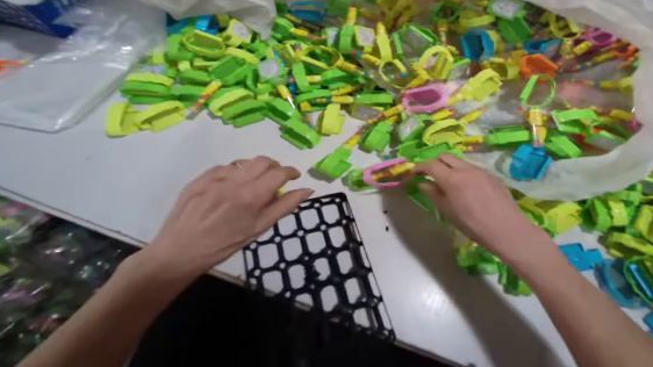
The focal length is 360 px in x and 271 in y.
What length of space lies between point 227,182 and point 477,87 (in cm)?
32.3

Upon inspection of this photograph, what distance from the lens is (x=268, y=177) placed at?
1.059 feet

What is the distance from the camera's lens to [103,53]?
1.727ft

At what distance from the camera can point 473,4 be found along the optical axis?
422 mm

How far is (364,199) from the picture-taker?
454 millimetres

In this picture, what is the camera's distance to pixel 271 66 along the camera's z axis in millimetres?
504

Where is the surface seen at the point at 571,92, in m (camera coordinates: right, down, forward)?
(0.313, -0.145, 0.400)

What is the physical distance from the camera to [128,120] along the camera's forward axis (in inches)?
19.72

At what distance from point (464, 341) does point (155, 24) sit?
0.613 metres

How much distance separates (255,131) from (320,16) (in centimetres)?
26.6

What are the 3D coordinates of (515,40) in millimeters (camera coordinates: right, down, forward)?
(267, -260, 430)

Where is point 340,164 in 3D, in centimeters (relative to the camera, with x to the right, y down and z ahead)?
(1.8, -3.2, 47.1)

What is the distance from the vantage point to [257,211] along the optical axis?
318mm

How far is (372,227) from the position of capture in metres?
0.442

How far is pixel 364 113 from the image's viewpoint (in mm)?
502
